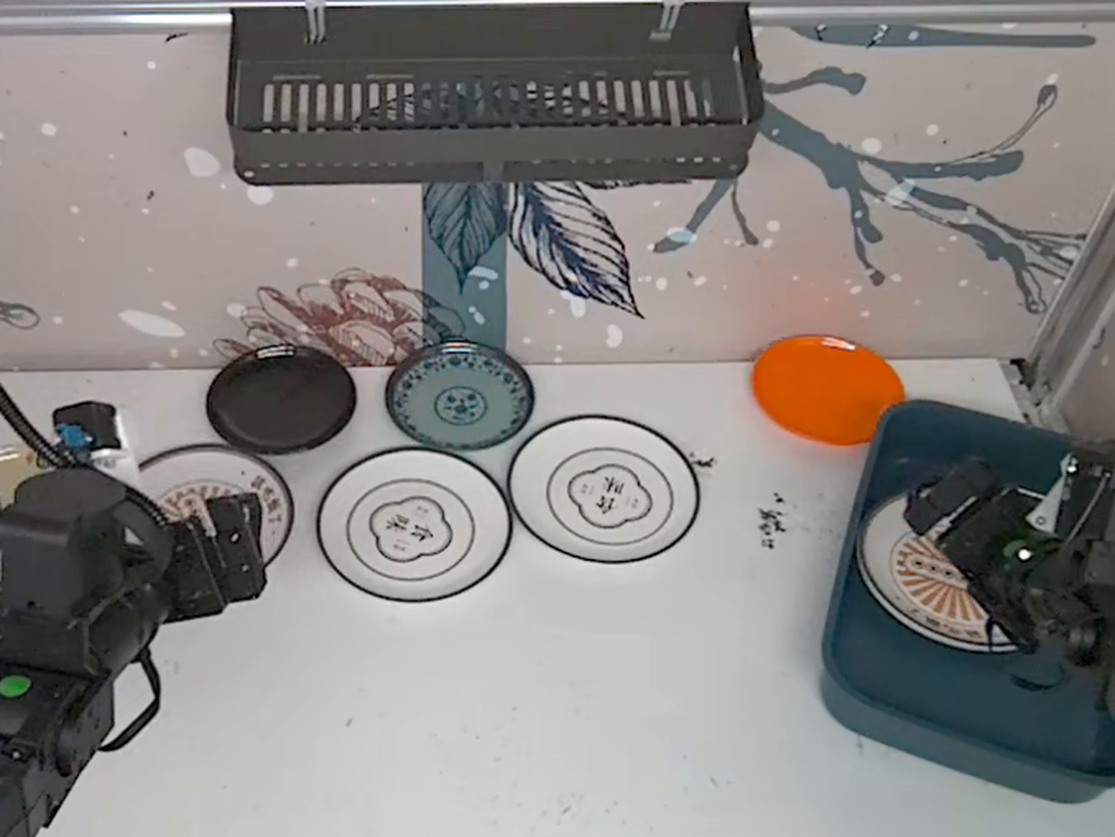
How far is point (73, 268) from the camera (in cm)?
116.4
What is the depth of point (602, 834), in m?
0.921
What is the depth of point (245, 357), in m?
1.213
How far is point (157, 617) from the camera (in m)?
0.708
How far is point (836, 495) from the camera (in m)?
1.125
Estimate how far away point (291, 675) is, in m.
0.999
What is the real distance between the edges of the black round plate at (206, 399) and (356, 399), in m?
0.149
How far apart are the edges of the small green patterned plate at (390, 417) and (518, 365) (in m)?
0.144
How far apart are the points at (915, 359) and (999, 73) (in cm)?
30.0
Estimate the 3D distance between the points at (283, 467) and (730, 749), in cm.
48.0
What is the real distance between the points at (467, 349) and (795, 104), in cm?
38.5
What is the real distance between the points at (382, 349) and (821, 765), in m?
0.588
